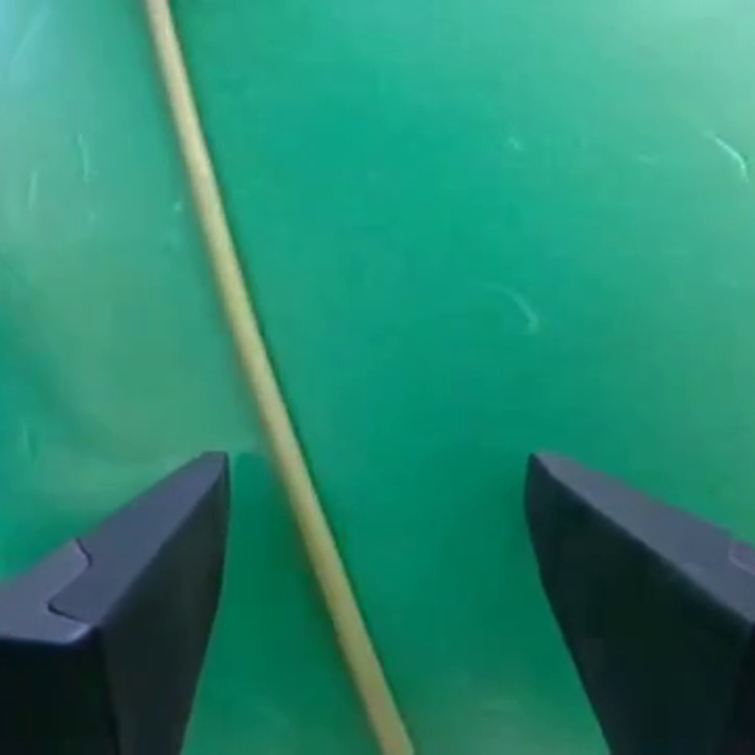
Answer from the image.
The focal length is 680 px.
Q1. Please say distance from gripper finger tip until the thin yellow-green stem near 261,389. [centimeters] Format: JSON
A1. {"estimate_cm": 3.1}

